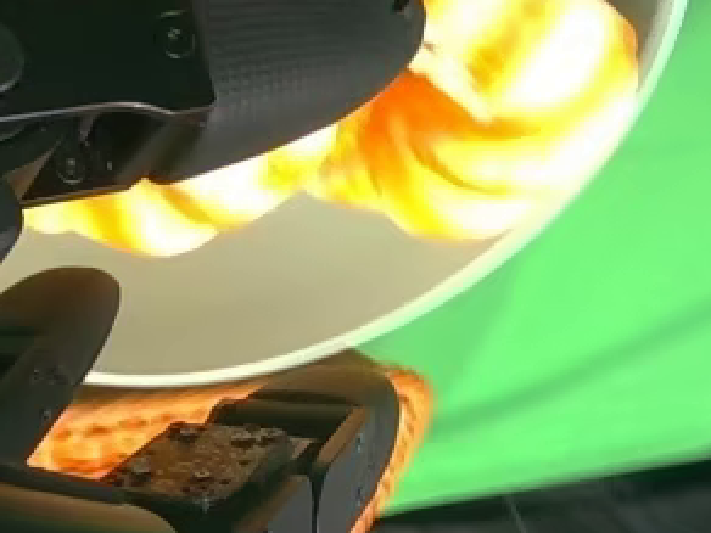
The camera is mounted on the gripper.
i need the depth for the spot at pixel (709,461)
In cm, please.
118.6 centimetres.
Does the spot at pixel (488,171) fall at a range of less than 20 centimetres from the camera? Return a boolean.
False
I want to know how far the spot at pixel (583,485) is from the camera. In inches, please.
44.4 inches.
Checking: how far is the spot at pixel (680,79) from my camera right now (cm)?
40.6 centimetres.
